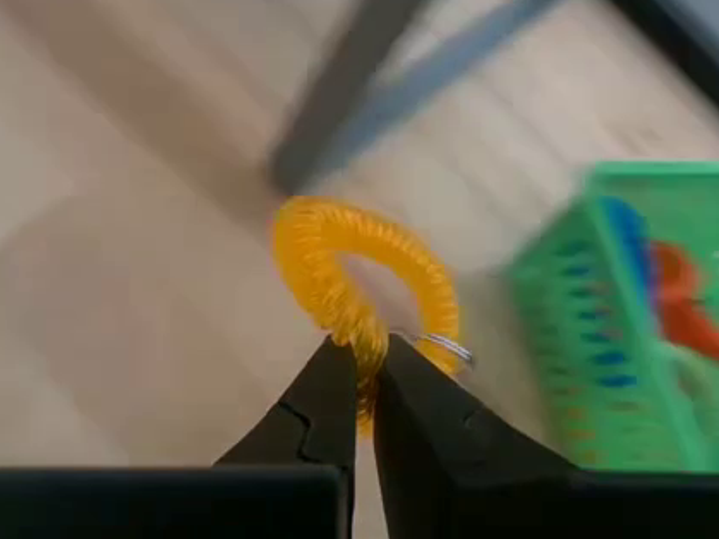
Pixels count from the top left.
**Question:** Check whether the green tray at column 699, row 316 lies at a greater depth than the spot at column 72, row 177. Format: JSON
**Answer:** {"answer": true}

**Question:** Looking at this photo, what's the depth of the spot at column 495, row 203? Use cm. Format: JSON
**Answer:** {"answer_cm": 23.4}

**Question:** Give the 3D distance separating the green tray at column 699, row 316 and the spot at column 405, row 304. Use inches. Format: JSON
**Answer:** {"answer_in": 4.5}

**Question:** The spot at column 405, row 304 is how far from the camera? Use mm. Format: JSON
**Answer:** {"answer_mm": 197}

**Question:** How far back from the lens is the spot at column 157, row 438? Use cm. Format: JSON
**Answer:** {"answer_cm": 14.7}

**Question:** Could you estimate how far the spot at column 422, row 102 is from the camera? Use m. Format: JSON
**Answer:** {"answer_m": 0.237}

